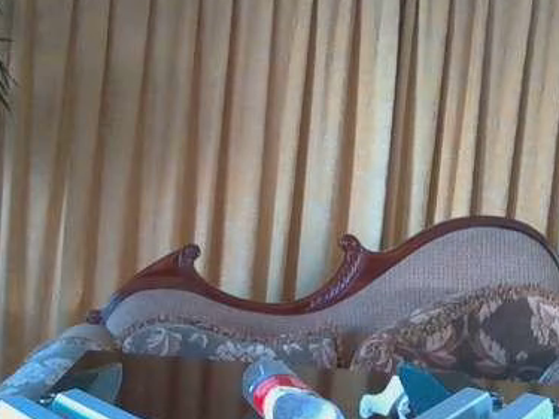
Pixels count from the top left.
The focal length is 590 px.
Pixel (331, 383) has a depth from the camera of 0.84 m.
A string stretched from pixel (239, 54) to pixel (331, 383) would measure 2.01 m.
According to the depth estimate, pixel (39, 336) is 2.49 m from the camera.
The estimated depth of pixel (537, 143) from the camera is 2.77 m.
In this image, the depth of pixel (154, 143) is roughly 2.57 m.
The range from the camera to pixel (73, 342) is 1.68 m.
